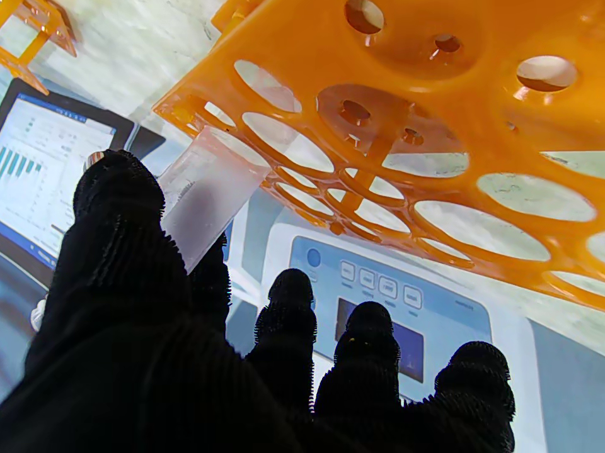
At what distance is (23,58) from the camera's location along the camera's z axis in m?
0.31

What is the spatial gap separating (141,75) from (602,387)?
0.70 m

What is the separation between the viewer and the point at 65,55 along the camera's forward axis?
367 mm

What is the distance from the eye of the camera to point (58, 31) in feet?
0.91

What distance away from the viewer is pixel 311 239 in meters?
0.60

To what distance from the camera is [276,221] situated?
0.62 meters

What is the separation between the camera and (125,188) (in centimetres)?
8.5

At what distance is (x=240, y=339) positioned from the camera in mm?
543

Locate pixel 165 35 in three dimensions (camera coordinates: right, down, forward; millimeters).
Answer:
(-83, -115, 198)

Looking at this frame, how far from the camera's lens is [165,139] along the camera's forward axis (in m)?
0.71

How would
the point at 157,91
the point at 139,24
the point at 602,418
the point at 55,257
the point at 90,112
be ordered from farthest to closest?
the point at 90,112, the point at 55,257, the point at 602,418, the point at 157,91, the point at 139,24

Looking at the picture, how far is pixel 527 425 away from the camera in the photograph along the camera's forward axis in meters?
0.50

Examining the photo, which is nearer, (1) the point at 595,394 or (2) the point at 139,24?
(2) the point at 139,24

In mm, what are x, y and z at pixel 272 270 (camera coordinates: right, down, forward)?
(-52, 74, 585)

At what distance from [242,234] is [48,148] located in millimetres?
518

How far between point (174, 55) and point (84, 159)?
2.066 feet

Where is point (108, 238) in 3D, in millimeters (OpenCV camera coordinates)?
(-42, 2, 70)

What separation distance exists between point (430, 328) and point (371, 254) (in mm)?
142

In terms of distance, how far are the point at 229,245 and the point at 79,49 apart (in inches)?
14.50

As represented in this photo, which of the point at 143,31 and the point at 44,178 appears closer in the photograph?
the point at 143,31

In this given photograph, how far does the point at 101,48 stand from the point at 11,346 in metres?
0.59

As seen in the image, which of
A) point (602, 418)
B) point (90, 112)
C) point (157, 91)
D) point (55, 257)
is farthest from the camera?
point (90, 112)

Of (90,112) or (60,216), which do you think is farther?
(90,112)
